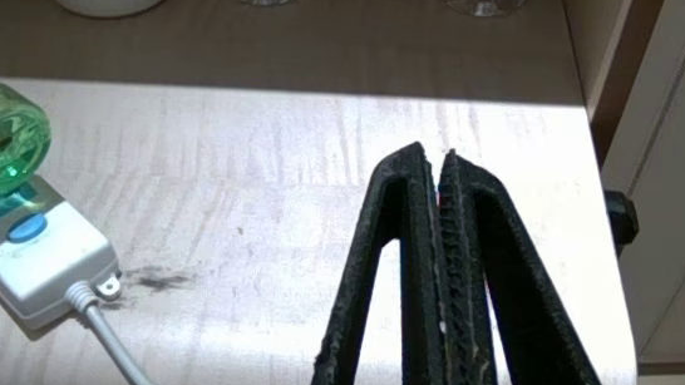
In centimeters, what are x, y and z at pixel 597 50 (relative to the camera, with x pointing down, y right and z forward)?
(-8.6, 15.5, 49.0)

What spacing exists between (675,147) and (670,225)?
13.8 centimetres

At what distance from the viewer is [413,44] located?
552 mm

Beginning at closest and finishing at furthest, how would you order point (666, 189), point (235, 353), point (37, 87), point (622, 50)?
1. point (235, 353)
2. point (622, 50)
3. point (37, 87)
4. point (666, 189)

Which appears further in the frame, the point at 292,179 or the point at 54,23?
the point at 54,23

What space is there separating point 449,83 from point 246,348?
22.7 cm

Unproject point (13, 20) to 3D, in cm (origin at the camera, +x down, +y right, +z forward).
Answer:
(-11.8, -22.7, 56.6)

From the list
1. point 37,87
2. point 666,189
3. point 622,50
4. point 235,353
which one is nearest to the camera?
point 235,353

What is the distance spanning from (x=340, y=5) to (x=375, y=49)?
5.4 cm

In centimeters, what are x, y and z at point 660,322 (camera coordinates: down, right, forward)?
(18.2, 44.2, 111.0)

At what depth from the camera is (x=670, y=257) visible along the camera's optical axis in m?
0.99

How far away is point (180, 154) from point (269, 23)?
5.25 inches

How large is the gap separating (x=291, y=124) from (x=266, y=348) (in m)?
0.16

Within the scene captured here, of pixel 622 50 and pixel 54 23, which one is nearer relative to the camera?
pixel 622 50

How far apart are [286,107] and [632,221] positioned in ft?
0.76

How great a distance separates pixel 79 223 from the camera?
0.41m

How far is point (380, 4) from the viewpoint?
1.909 feet

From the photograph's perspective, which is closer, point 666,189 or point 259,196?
point 259,196

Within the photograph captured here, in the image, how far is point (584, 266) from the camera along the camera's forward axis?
429 millimetres

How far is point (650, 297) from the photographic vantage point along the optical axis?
3.487 ft

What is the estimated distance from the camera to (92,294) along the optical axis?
0.40m

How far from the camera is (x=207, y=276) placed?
427 mm

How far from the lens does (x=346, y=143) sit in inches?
19.34
